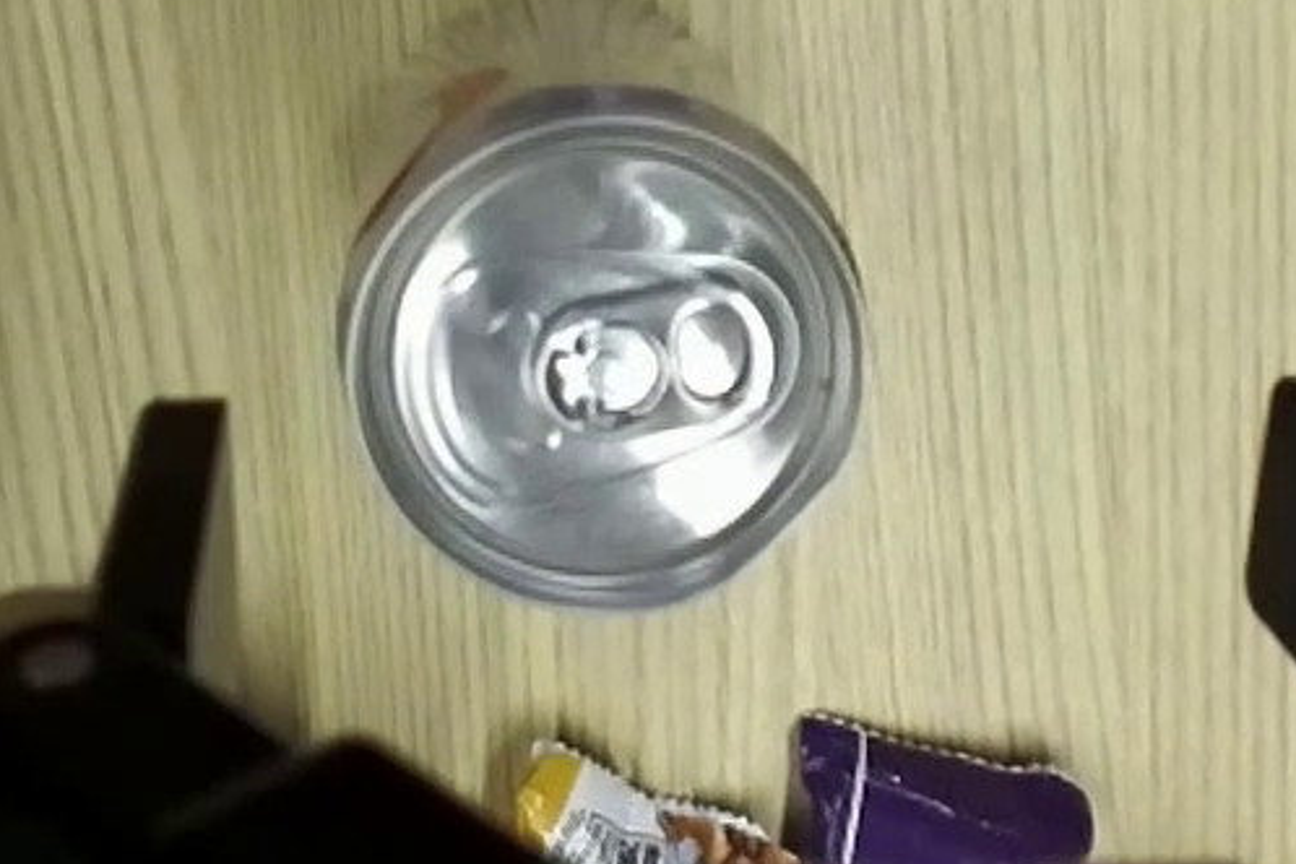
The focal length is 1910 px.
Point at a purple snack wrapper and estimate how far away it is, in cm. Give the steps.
Pixel: (909, 808)
Opposite edges: (795, 792), (1089, 802)
Apparent size = sqrt((1089 - 795)^2 + (802 - 792)^2) = 294 px
Actual size ≈ 4.9 cm
Depth = focal length * actual size / apparent size = 1910 * 4.9 / 294 = 31.8 cm
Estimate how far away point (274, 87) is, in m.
0.293
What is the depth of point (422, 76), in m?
0.285
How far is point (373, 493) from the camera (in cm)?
31.1
